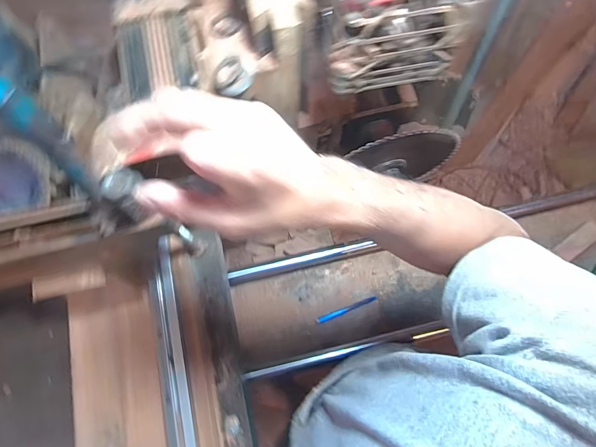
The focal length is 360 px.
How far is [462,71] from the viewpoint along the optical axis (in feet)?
4.310

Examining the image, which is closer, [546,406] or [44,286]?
[546,406]

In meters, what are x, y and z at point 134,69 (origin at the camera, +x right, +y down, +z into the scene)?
(-0.251, -0.237, 0.552)

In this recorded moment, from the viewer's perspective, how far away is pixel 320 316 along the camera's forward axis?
77.2 cm

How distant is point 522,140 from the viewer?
5.243 feet

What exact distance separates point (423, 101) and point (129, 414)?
1.400m

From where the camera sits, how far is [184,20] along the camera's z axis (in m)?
0.561

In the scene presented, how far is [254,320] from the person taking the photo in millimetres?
771

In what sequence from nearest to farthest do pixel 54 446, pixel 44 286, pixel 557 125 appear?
pixel 44 286
pixel 54 446
pixel 557 125

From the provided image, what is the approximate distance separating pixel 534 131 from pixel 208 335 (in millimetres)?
1622

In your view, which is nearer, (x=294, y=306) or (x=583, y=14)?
(x=294, y=306)

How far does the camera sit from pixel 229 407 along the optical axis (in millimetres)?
601

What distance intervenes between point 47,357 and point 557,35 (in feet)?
5.251

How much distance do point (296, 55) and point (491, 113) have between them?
3.876 feet

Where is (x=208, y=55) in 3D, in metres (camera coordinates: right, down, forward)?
(-0.132, -0.249, 0.532)

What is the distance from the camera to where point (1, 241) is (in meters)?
0.425

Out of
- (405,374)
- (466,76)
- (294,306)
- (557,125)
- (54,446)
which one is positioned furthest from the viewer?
(557,125)

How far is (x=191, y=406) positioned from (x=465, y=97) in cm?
138.0

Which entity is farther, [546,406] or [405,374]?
[405,374]

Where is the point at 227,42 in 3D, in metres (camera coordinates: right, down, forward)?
(-0.103, -0.266, 0.526)

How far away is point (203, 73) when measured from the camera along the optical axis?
0.538m

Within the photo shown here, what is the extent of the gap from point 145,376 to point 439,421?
517mm

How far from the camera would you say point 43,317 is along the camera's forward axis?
24.80 inches
